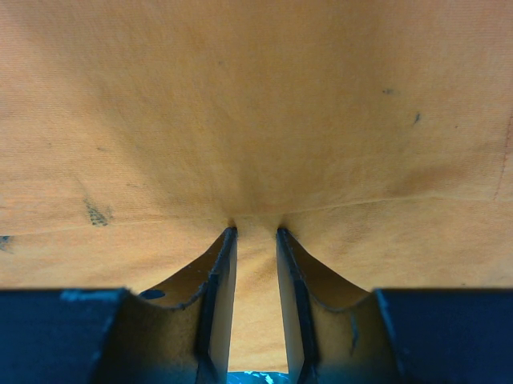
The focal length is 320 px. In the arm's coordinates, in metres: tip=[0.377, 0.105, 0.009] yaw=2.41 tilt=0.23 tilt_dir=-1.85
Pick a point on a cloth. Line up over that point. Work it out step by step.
Cloth: at (164, 122)
Going straight down, the gripper lands at: (256, 236)
Offset right in the picture ≈ -0.032 m
Offset up in the picture ≈ 0.058 m
Picture right, in the arm's axes = (cos(yaw), sin(yaw)) = (cos(2.41), sin(2.41)) = (-0.744, 0.668)
Picture up, in the arm's axes = (-sin(yaw), cos(yaw)) = (-0.668, -0.744)
Move = offset right × picture right + offset up × picture up = -0.032 × (-0.744, 0.668) + 0.058 × (-0.668, -0.744) = (-0.015, -0.065) m
Target = tip + move = (0.377, 0.105) + (-0.015, -0.065) = (0.362, 0.040) m
Distance to move = √((-0.015)² + (-0.065)²) = 0.067 m
Lined up before moving (within 0.02 m)? 0.067 ≥ 0.02, so no
